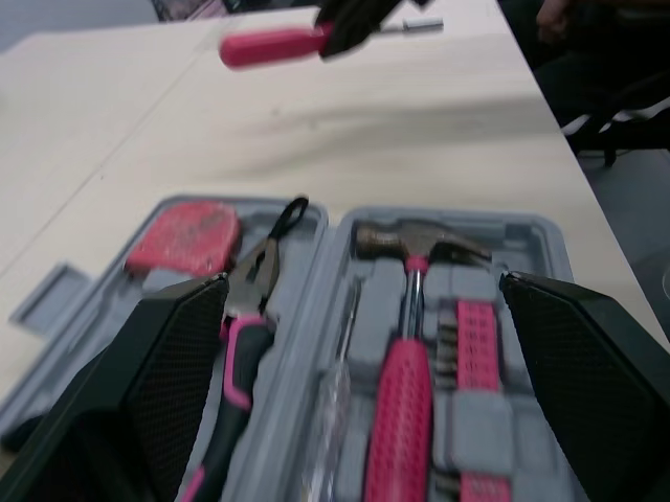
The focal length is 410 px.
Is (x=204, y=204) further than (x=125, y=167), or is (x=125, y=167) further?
(x=125, y=167)

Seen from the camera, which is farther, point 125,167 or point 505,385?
point 125,167

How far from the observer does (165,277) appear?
23.1 cm

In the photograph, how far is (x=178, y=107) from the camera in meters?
0.427

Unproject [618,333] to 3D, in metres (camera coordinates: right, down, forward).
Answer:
(0.045, 0.013, 0.065)

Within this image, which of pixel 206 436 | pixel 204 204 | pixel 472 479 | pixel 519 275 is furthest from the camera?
pixel 204 204

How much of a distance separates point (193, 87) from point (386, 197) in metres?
0.311

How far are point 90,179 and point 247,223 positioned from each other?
0.620ft

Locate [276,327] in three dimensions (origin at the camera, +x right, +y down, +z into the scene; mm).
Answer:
(-28, 37, 197)

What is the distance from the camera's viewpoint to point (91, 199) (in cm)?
32.9

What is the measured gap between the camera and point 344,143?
32.3cm

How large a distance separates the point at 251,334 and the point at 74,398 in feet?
0.444

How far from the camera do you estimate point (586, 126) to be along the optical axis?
0.878 m

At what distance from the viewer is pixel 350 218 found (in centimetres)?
24.5

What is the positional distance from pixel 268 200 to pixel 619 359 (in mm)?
227

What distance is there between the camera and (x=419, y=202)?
26.2cm

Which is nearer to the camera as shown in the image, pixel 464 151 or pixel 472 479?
pixel 472 479

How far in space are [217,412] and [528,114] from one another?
305 millimetres

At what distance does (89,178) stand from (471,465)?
0.364 m

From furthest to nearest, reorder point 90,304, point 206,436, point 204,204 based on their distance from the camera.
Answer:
point 204,204
point 90,304
point 206,436

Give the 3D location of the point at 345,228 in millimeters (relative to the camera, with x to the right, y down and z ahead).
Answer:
(6, -13, 239)

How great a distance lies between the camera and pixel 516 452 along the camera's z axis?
145mm

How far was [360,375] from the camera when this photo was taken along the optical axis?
0.581 ft
